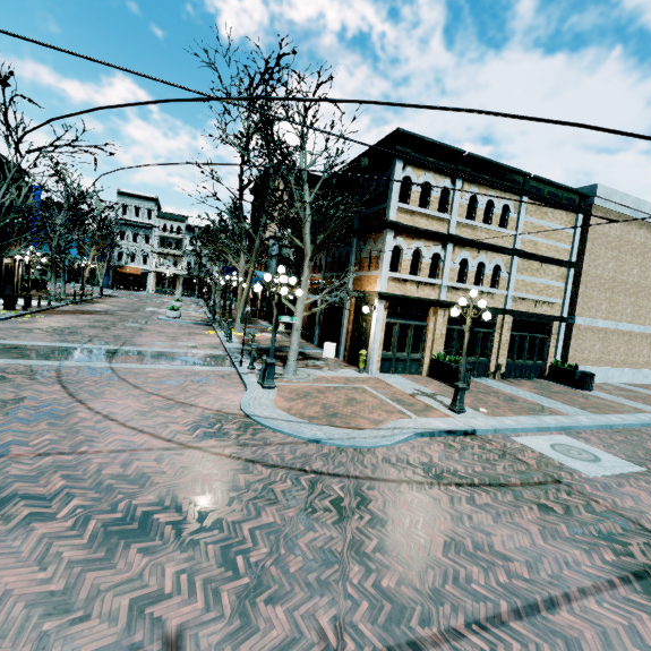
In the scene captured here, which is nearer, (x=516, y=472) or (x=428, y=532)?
(x=428, y=532)

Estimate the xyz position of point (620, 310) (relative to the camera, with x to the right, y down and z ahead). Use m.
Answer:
(17.07, -0.87, 20.37)

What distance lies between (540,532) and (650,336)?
23.4 metres

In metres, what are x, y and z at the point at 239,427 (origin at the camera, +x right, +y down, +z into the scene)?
(-1.91, 2.26, 8.21)

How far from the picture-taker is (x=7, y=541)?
4243mm

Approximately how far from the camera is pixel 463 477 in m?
6.98

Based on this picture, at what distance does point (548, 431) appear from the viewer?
1041 cm

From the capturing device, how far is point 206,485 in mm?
5807

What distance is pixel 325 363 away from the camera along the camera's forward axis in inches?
620

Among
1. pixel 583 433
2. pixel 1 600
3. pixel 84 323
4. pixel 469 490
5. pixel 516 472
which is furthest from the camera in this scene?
pixel 84 323

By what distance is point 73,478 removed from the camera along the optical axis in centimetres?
559

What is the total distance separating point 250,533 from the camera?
4.80 meters

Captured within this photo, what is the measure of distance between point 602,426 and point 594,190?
1337cm

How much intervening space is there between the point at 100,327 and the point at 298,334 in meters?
12.4

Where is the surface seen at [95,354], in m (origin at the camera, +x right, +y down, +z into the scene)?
(-8.19, 1.03, 13.23)

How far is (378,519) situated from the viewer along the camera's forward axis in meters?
5.38

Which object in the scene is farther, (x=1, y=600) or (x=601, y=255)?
(x=601, y=255)

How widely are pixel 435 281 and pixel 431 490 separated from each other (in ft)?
35.0

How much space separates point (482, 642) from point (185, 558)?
3.24 m

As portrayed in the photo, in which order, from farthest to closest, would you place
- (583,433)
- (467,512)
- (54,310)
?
(54,310) → (583,433) → (467,512)

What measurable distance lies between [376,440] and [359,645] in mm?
4794

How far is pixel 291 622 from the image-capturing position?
360 centimetres

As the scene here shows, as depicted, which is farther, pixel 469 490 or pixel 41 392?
pixel 41 392
